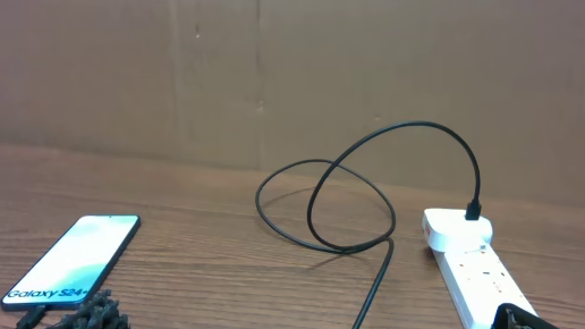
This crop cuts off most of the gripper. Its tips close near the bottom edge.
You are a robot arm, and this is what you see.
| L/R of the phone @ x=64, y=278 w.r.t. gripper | left |
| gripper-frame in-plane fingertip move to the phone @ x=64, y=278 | left: 25 centimeters, down: 16 centimeters |
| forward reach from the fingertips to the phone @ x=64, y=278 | 22 centimeters |
